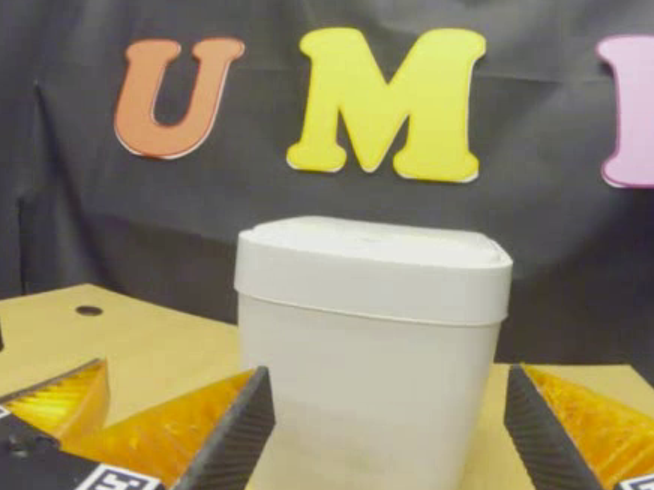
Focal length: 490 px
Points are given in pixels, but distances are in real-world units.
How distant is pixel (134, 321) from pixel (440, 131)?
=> approx. 27.1 in
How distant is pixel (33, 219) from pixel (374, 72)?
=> approx. 37.2 in
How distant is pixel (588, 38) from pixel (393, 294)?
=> approx. 28.1 in
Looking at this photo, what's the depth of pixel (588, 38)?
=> approx. 26.7 in
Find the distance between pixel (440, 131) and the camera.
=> approx. 31.7 in
